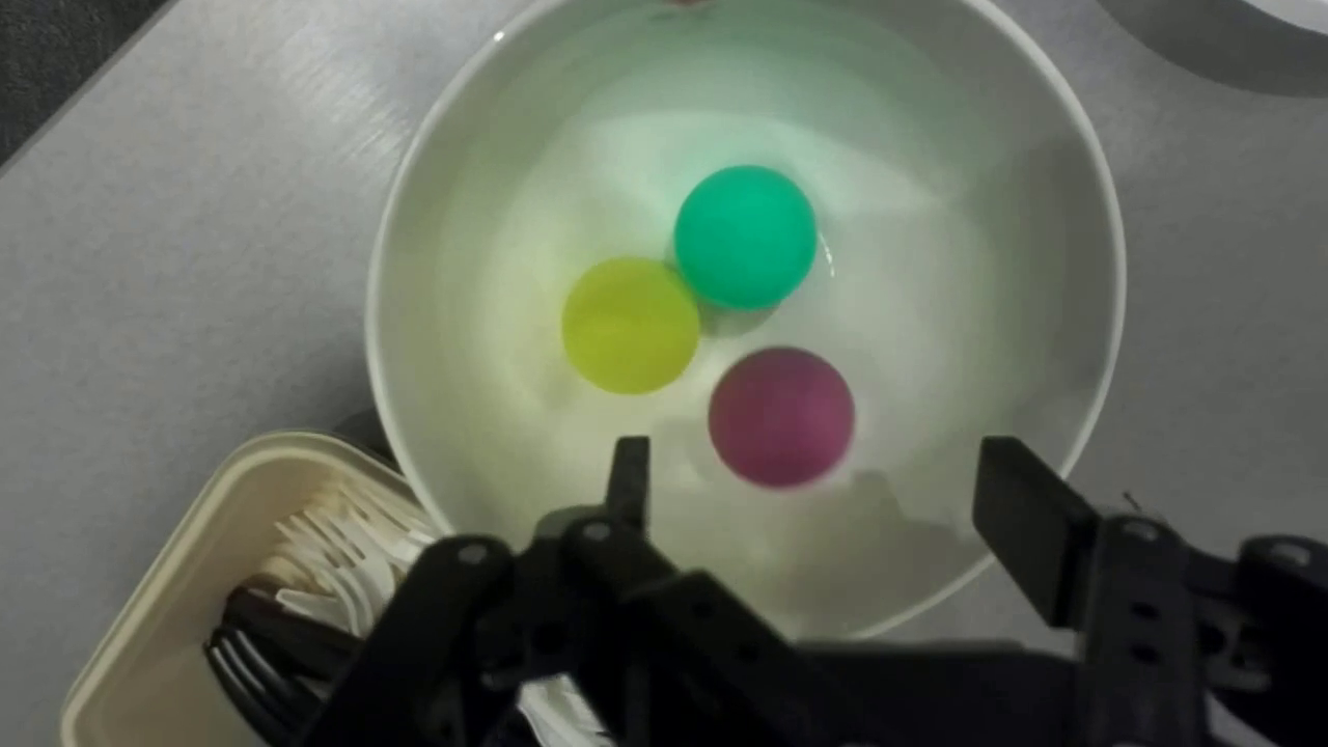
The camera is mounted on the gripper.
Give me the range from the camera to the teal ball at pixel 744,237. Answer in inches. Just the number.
8.0
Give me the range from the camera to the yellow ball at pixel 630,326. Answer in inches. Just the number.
8.4
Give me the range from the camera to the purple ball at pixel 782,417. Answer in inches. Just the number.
9.0
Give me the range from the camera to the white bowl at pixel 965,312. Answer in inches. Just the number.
8.6
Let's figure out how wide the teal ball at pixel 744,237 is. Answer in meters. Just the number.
0.040
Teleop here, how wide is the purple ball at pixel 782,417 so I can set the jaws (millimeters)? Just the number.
45
